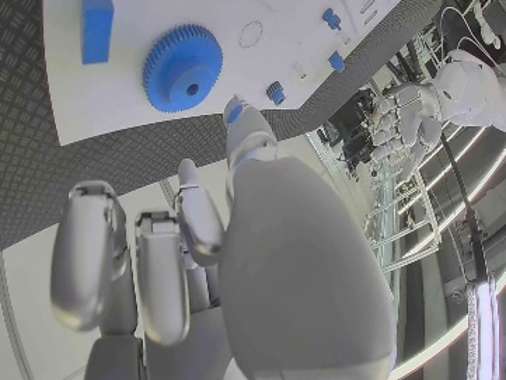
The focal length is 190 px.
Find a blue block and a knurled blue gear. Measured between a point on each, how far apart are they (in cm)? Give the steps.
Blue block: pixel (94, 49), depth ≈ 5.7 cm
Knurled blue gear: pixel (184, 66), depth ≈ 10.9 cm
Offset across the image ≈ 3.0 cm
Depth offset = 10.9 − 5.7 = 5.2 cm
Total distance = √(offset across the image² + depth offset²) = √(3.0² + 5.2²) = 6.0 cm
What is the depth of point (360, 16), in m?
0.17
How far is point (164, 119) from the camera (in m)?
0.17
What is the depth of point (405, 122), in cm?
25.1
